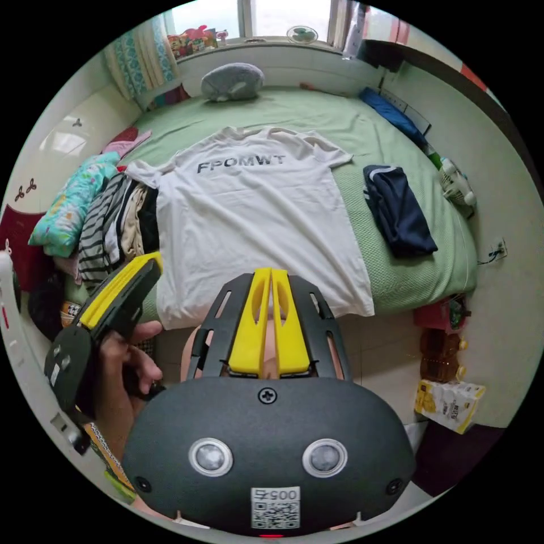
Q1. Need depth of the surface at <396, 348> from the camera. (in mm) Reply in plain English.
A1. Measured from the camera, the surface at <396, 348> is 759 mm away.

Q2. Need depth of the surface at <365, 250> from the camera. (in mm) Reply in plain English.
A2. Measured from the camera, the surface at <365, 250> is 360 mm away.

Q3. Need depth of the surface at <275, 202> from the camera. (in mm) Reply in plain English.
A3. Measured from the camera, the surface at <275, 202> is 399 mm away.

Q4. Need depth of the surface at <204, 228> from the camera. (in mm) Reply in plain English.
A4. Measured from the camera, the surface at <204, 228> is 384 mm away.

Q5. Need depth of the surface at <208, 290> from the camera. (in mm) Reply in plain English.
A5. Measured from the camera, the surface at <208, 290> is 357 mm away.

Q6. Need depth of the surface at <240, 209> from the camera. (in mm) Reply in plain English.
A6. Measured from the camera, the surface at <240, 209> is 398 mm away.

